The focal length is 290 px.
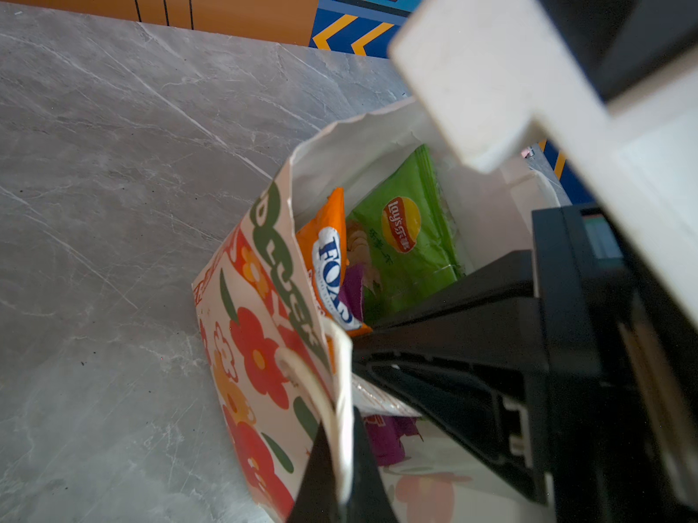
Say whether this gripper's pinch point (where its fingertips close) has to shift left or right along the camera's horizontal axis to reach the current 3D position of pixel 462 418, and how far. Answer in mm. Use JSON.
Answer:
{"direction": "right", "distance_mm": 46}

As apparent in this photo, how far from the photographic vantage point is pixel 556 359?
0.222 ft

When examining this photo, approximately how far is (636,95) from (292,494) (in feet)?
0.64

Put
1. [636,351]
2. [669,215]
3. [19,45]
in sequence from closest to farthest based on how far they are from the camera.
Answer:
1. [669,215]
2. [636,351]
3. [19,45]

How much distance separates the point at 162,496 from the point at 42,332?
0.584 feet

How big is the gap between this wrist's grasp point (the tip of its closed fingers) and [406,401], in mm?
39

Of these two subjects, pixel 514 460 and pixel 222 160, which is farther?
pixel 222 160

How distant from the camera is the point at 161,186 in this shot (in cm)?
35.1

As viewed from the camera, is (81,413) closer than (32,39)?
Yes

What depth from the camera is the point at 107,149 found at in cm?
34.2

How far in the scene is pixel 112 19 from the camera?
1.344 ft

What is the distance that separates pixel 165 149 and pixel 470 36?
16.69 inches

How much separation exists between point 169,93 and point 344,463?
1.615 ft

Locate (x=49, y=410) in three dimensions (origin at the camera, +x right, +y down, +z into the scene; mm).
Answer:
(-258, 120, 249)

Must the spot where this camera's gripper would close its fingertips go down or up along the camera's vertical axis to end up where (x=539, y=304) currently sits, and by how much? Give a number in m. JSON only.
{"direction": "up", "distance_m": 0.038}

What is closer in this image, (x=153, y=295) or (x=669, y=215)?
(x=669, y=215)

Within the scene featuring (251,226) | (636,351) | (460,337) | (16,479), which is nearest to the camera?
(636,351)

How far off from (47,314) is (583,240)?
40.2 cm

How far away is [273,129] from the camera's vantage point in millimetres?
443

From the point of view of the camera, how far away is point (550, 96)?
45 mm

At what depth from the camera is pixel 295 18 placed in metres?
0.51

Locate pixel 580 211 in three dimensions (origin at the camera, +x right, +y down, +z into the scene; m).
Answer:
(0.081, -0.017, 0.105)

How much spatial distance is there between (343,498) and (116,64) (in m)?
0.54

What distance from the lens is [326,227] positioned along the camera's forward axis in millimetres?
120

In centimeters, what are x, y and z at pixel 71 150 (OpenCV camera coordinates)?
(-32.0, -12.0, 32.8)

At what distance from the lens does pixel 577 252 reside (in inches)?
3.56

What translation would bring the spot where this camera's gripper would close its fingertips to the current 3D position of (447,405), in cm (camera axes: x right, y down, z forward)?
(4.1, 0.3, 2.2)
